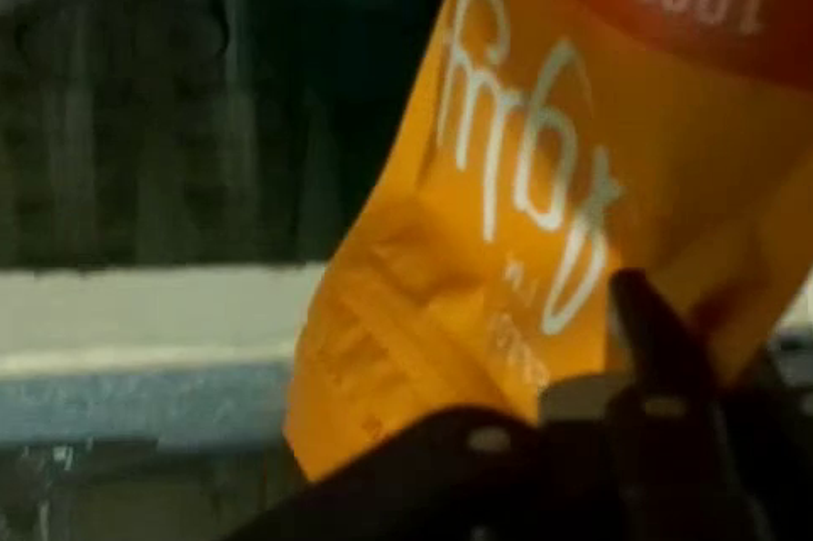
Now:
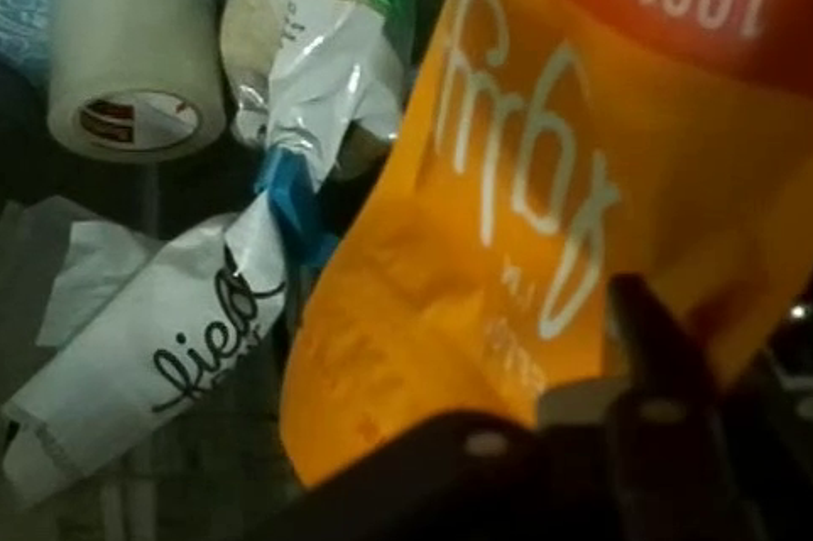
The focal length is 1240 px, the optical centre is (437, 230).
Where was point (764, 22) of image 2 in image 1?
moved
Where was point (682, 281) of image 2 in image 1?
on the gripper
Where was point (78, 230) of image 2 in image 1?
out of view
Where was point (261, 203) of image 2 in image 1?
out of view
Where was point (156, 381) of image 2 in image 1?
out of view
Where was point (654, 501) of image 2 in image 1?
on the gripper
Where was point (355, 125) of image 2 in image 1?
out of view
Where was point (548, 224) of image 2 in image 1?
moved
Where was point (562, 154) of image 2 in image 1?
moved
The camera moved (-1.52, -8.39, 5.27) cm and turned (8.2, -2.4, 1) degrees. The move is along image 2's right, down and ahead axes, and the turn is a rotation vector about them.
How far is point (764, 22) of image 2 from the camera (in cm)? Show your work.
Same point in image 1: it moved, so can't triangulate
Depth by eye ~ 14.0 cm
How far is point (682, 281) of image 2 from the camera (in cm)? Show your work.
Same point in image 1: it moves with the camera, so can't triangulate
Depth by eye ~ 15.7 cm
